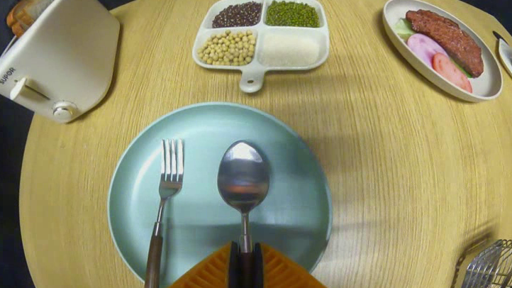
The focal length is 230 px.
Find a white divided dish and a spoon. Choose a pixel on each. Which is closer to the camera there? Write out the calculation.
White divided dish: at (261, 54), depth ≈ 23.6 cm
Spoon: at (244, 179), depth ≈ 18.1 cm
Compare the depths: 18.1 < 23.6
Closer: spoon
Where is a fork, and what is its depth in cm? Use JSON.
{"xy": [162, 214], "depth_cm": 19.6}
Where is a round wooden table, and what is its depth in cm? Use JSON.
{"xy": [390, 172], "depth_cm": 19.1}
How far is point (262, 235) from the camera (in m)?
0.19
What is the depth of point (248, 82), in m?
0.22
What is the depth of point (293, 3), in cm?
25.9
